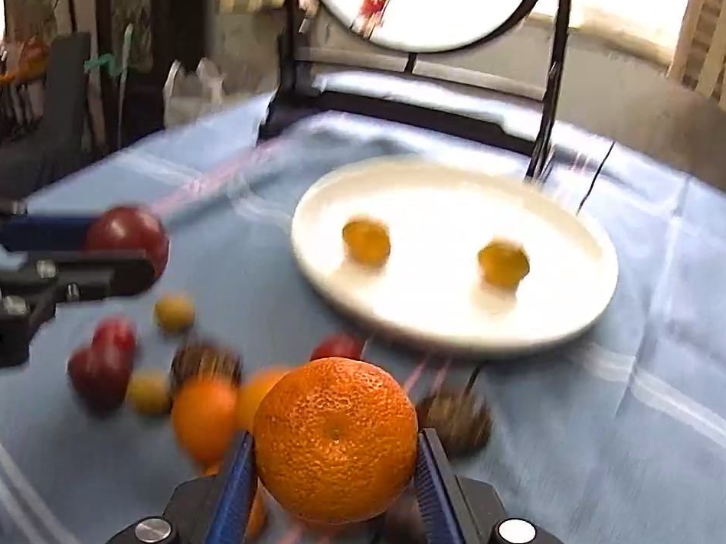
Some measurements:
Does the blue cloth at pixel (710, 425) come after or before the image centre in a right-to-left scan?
before

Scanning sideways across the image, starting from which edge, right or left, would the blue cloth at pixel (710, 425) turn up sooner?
right

